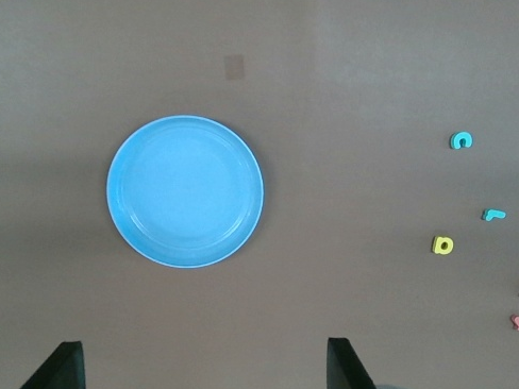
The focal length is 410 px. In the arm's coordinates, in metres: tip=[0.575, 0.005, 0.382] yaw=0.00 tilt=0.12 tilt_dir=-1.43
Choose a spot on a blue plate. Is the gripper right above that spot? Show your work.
Blue plate: at (184, 179)
Going straight down, the gripper lands at: (220, 180)
Gap right in the picture ≈ -0.047 m
Gap up in the picture ≈ 0.003 m
Picture right, in the arm's axes = (cos(yaw), sin(yaw)) = (cos(0.00), sin(0.00)) = (1.000, 0.000)
Picture up, in the arm's axes = (-sin(yaw), cos(yaw)) = (0.000, 1.000)
Move = gap right * picture right + gap up * picture up = -0.047 * (1.000, 0.000) + 0.003 * (0.000, 1.000) = (-0.047, 0.003) m
New position = tip + move = (0.575, 0.005) + (-0.047, 0.003) = (0.528, 0.008) m
Distance to move = sqrt((-0.047)^2 + 0.003^2) = 0.047 m
Lined up (within 0.02 m)? 0.047 >= 0.02, so no
